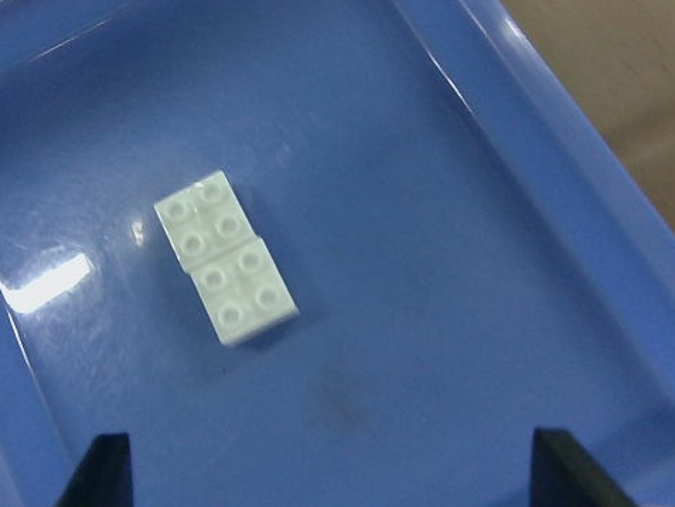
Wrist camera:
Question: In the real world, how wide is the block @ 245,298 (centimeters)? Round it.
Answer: About 3cm across.

